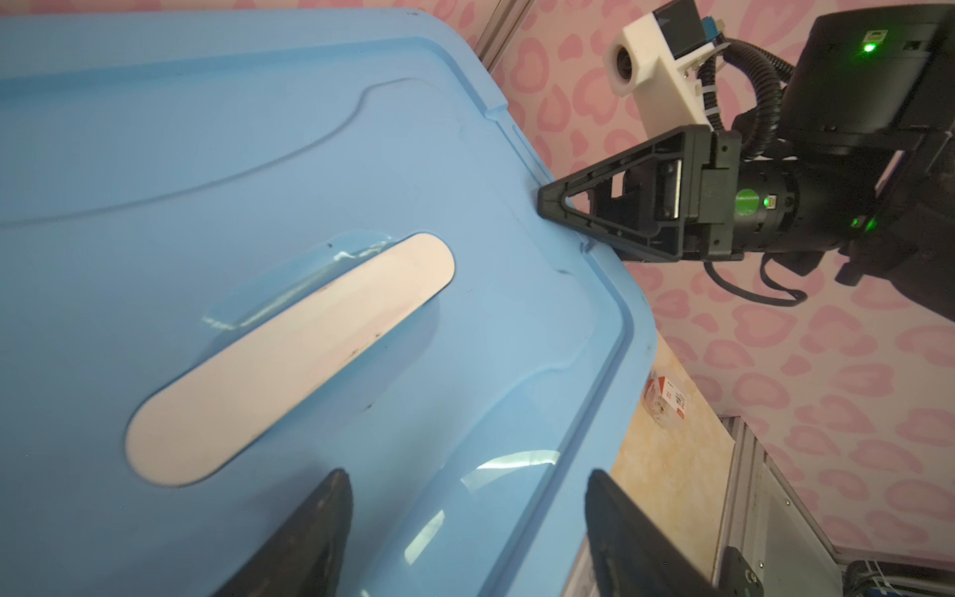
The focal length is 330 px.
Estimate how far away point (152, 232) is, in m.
0.097
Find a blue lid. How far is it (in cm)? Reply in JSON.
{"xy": [224, 152], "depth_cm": 11.5}
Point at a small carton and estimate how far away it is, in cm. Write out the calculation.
Location: (664, 401)
Edge pixels: (649, 413), (676, 387)
Apparent size = √((676 - 649)² + (413 - 387)²) = 37 px
Actual size ≈ 5.1 cm
Depth = focal length · actual size / apparent size = 330 · 5.1 / 37 = 45.5 cm
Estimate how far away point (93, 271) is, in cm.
8.8
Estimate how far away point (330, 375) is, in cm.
10.5
